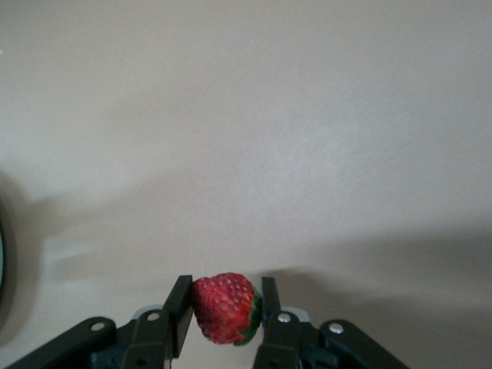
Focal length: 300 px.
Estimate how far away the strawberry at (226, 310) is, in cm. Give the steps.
Physical size ~ 3.1 cm
Edge pixels: (226, 273), (226, 343)
Size in the image = 343 - 273 = 70 px
Depth = focal length * physical size / size in the image = 300 * 3.1 / 70 = 13.3 cm
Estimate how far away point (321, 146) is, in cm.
19.8
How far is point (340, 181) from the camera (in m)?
0.19
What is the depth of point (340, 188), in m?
0.19
